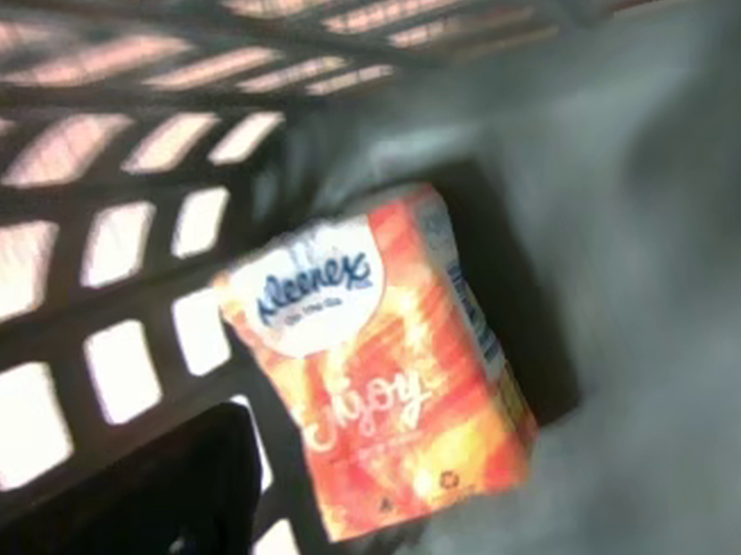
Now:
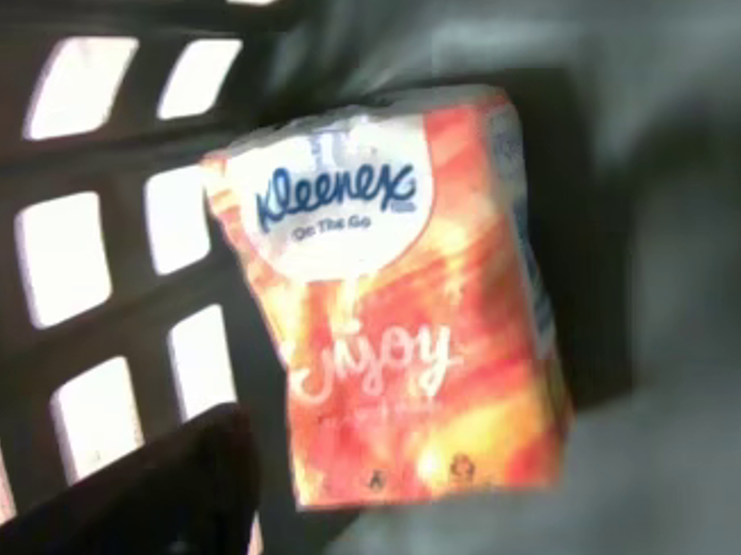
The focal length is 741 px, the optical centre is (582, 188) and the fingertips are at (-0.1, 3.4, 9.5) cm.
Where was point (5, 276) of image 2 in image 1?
[83, 389]
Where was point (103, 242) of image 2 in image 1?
[149, 355]
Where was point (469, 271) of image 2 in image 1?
[423, 323]
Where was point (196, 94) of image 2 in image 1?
[200, 233]
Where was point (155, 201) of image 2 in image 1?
[181, 318]
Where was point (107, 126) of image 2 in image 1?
[140, 269]
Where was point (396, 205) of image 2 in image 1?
[358, 284]
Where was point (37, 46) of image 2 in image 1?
[83, 219]
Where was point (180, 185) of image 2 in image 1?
[200, 307]
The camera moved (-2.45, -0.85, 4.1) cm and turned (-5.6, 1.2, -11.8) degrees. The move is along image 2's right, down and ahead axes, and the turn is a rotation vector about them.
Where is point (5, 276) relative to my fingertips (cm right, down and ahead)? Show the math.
In image 1: (83, 389)
Lens distortion: small
Without the rotation = (83, 389) rotated by (5.6, -1.2, 11.8) degrees = (44, 209)
Shift in y = 209 - 276 = -67 px
Pixels from centre = 209 - 188 = 21 px
Depth = (focal length * move down - pixels from centre * move ahead) / shift = (741 * (-0.85) - 21 * 4.1) / (-67) = (-629.85 - 86.1) / (-67) = -715.95 / (-67) = 10.7 cm
Right of the camera: about -8.5 cm
Down from the camera: about 1.3 cm
Offset = (right, down, depth) - fingertips = (-8.5, 1.3, 10.7) - (-0.1, 3.4, 9.5) = (-8.4, -2.1, 1.2) cm
Between the fingers? no
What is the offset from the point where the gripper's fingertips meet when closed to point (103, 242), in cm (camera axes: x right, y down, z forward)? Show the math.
In image 1: (149, 355)
Lens distortion: small
Without the rotation = (149, 355) rotated by (5.6, -1.2, 11.8) degrees = (115, 189)
Shift in y = 189 - 242 = -53 px
Pixels from centre = 189 - 188 = 1 px
Depth = (focal length * move down - pixels from centre * move ahead) / shift = (741 * (-0.85) - 1 * 4.1) / (-53) = (-629.85 - 4.1) / (-53) = -633.95 / (-53) = 12.0 cm
Right of the camera = (x - centre x) * depth / focal length = (103 - 582) * 12.0 / 741 = -7.8 cm
Down from the camera = (y - centre y) * depth / focal length = (242 - 188) * 12.0 / 741 = 0.9 cm
Offset = (right, down, depth) - fingertips = (-7.8, 0.9, 12.0) - (-0.1, 3.4, 9.5) = (-7.7, -2.5, 2.5) cm
Between the fingers? no
